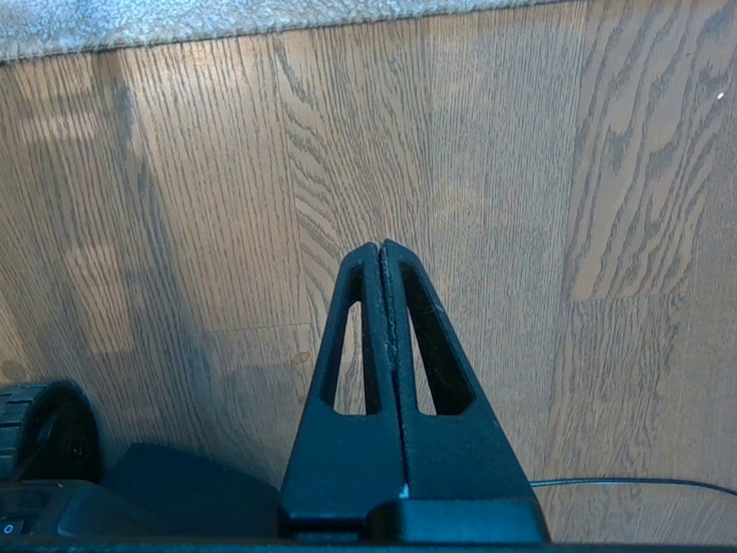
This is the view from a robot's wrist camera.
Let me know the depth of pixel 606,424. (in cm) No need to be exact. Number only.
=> 56
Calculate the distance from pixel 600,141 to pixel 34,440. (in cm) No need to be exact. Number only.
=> 57
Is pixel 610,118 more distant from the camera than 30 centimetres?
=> yep
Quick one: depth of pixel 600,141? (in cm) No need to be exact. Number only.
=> 44
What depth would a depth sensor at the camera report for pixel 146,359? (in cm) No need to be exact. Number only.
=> 51
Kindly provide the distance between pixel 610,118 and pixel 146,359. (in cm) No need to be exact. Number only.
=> 50
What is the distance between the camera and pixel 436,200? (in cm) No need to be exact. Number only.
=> 45
